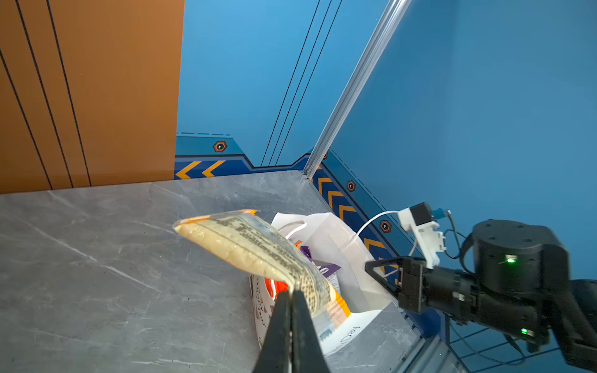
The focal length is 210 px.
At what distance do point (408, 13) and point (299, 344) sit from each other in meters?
0.881

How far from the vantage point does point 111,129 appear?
19.77 inches

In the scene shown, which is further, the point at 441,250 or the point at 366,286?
the point at 366,286

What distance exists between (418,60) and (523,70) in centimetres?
24.5

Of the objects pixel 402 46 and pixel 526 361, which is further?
pixel 402 46

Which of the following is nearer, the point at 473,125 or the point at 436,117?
the point at 473,125

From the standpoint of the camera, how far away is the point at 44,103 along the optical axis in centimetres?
40.8

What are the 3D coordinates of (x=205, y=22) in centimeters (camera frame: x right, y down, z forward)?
(-21.0, -34.4, 46.3)

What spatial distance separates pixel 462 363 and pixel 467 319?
0.556m

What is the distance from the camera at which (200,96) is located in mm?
566

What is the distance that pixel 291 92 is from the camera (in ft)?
2.340

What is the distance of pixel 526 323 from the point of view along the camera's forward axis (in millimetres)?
244

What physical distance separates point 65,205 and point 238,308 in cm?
47.4

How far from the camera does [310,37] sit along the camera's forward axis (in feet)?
2.025

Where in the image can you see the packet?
(251, 249)

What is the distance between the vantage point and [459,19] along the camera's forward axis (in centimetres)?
57.2

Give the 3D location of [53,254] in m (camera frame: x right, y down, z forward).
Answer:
(-0.504, 0.132, 0.420)

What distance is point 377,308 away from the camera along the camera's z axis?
14.71 inches
